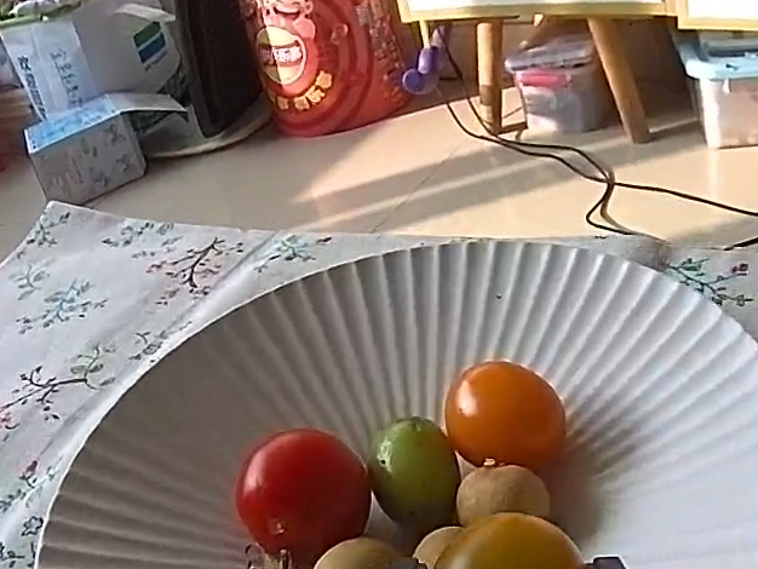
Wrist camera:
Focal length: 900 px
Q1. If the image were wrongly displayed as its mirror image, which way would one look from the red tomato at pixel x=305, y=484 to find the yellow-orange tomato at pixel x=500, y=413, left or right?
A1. left

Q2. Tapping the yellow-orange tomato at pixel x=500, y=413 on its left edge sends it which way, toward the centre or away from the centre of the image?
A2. away from the centre

